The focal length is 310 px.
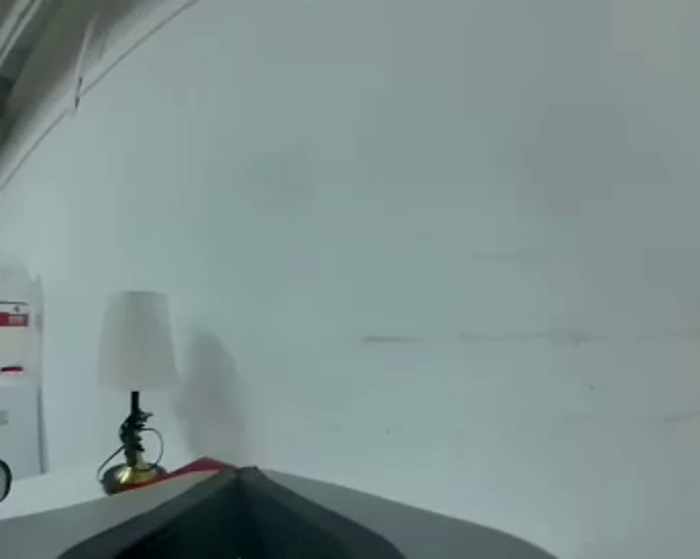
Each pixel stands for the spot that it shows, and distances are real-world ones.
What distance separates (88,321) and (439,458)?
96.1 centimetres

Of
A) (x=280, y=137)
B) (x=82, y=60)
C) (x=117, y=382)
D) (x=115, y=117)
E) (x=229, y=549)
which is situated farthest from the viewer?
(x=82, y=60)

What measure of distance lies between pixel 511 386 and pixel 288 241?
1.327 ft

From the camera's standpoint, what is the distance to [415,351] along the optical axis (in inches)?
17.47

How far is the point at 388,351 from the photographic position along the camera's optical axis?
0.45 meters

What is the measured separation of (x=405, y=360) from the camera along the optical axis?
445 millimetres

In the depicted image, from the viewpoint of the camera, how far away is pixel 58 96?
1.11 metres

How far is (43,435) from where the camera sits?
2.341 ft

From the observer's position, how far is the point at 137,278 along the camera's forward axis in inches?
25.50

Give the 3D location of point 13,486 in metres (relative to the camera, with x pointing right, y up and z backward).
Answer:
(-0.564, -0.369, -0.253)

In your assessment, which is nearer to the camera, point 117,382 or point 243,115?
point 117,382

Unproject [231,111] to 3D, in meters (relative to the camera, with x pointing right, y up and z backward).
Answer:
(-0.247, 0.395, -0.632)

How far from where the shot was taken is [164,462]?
530mm

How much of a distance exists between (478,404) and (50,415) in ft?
4.40

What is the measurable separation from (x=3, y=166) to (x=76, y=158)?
1.74 meters

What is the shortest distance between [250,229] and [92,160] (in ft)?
2.76

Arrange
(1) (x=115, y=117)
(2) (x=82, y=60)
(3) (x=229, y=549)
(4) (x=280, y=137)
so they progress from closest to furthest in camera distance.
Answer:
(3) (x=229, y=549)
(4) (x=280, y=137)
(1) (x=115, y=117)
(2) (x=82, y=60)

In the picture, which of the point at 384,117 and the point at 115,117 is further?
the point at 115,117

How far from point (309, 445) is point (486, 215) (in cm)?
43.7

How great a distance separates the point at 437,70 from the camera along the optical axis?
1.649ft

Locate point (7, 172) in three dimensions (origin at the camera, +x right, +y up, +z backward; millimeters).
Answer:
(-2404, 913, -1318)

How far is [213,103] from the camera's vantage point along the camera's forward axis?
65.8 cm

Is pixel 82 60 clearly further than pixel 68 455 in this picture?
Yes
